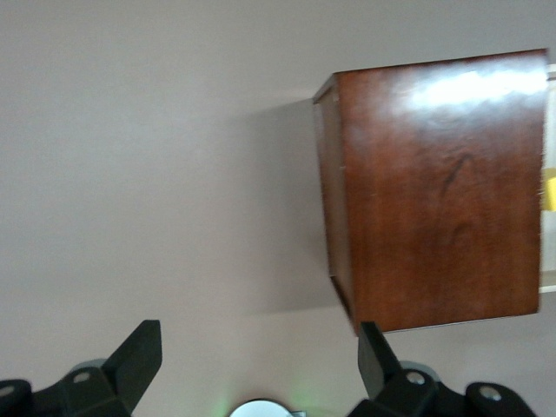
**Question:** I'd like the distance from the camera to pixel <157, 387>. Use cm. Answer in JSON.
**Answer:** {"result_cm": 69.5}

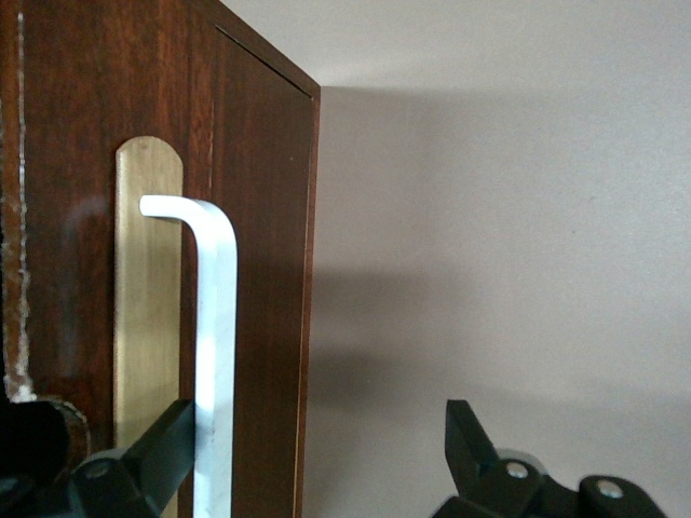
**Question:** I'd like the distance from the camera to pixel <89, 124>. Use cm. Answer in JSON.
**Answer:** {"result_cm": 13.1}

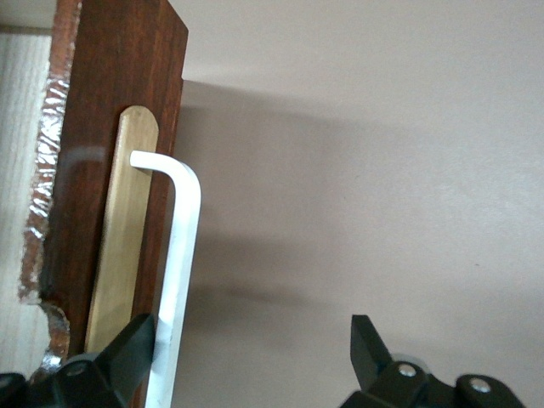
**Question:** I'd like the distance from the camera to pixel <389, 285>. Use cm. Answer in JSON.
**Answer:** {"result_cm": 26.9}

